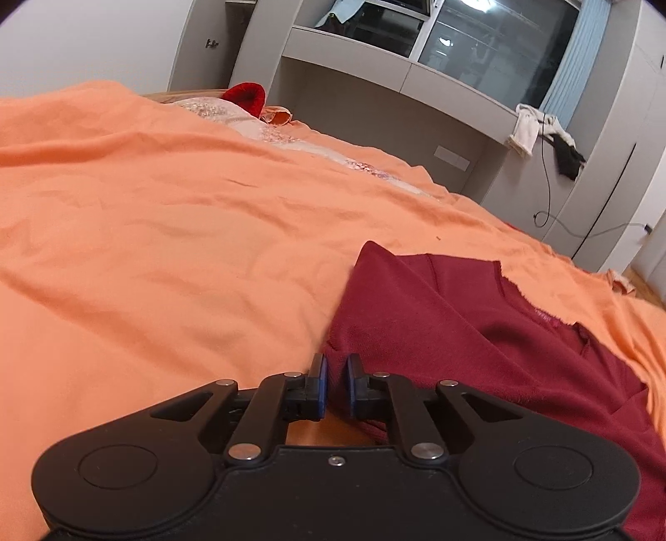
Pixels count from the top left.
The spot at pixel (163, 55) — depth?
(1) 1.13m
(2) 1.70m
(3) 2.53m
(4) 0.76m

(1)

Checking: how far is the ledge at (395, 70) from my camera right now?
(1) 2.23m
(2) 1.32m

(2)

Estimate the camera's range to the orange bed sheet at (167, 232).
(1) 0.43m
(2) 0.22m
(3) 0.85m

(2)

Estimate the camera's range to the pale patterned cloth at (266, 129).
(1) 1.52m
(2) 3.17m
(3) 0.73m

(3)

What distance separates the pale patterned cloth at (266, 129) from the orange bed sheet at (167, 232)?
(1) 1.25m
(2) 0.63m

(2)

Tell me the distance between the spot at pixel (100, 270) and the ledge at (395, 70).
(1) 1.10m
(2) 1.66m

(2)

